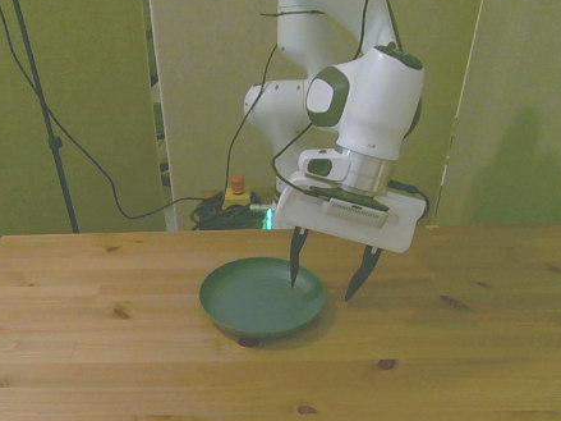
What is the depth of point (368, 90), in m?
0.615
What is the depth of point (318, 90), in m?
0.688
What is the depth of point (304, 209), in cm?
70.2
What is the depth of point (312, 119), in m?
0.709
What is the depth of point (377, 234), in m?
0.699
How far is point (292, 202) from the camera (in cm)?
70.1
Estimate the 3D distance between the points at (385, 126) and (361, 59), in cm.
9.9
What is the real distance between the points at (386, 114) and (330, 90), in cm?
9.2
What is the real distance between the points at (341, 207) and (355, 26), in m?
0.314
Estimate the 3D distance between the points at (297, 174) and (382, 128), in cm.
12.6
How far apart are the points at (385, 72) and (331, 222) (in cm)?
20.6
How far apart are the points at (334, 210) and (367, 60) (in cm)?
19.7
